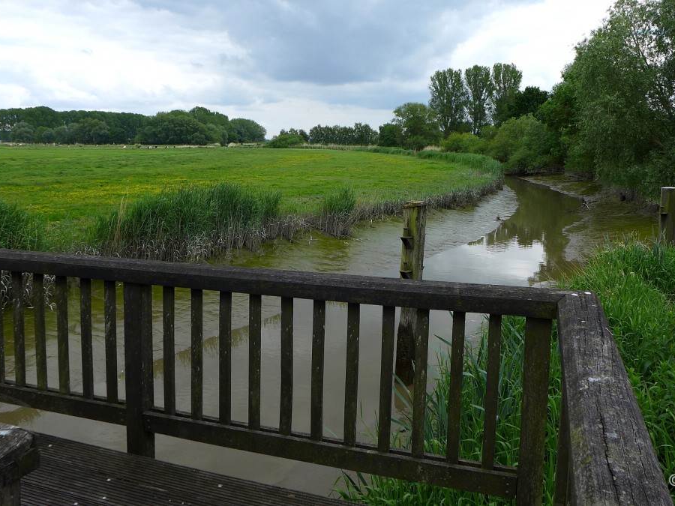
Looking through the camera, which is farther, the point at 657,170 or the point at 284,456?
the point at 657,170

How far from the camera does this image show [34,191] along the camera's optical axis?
25.0 m

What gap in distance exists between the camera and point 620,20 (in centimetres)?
2314

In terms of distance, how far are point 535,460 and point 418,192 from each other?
2500 centimetres

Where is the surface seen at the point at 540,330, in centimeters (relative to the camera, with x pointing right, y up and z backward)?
(83, -32, -260)

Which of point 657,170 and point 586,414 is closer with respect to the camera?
point 586,414

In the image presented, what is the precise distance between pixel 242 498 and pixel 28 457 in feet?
5.36

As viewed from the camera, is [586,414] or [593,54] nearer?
[586,414]

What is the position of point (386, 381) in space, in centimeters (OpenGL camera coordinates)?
(22, -57, -283)

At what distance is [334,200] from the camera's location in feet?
59.3

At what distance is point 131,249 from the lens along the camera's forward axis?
38.3 feet

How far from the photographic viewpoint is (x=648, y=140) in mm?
24394

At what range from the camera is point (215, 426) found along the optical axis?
305cm

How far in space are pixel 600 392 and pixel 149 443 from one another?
239cm

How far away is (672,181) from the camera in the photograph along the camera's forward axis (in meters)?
23.0

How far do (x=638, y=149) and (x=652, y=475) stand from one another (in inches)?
1044

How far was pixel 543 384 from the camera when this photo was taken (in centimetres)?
261

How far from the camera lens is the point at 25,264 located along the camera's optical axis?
3260 millimetres

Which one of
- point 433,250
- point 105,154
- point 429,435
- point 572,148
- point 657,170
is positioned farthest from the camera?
point 105,154

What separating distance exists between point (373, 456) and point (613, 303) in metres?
4.76

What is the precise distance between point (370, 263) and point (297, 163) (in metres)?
41.4

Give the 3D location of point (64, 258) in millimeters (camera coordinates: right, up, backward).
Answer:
(-1380, -30, -3206)

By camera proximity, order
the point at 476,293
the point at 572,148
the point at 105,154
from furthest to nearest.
the point at 105,154 → the point at 572,148 → the point at 476,293
